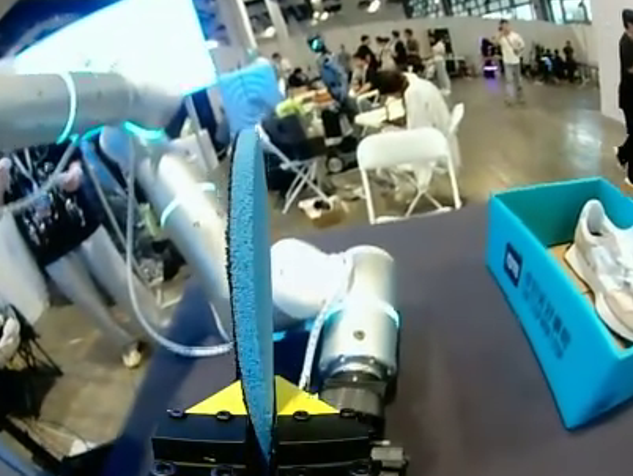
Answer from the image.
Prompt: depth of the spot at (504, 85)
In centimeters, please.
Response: 539.2 cm.

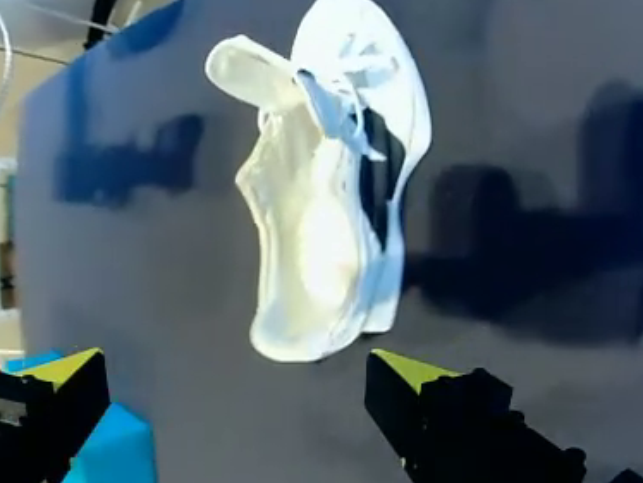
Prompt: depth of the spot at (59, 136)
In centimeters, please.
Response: 57.3 cm.

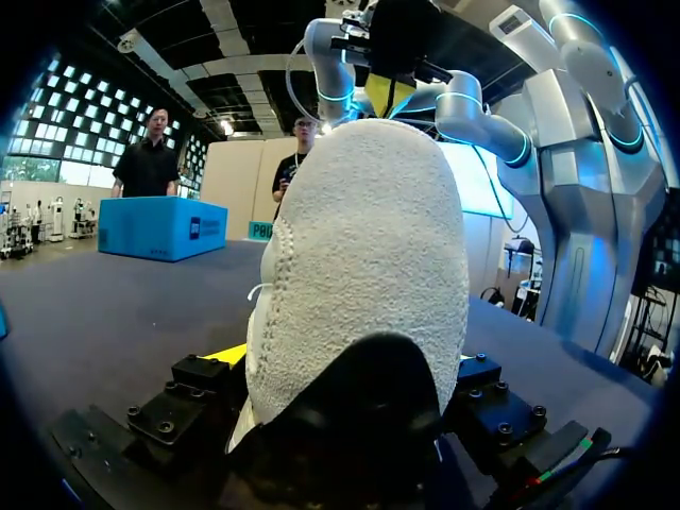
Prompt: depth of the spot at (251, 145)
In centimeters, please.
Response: 232.6 cm.

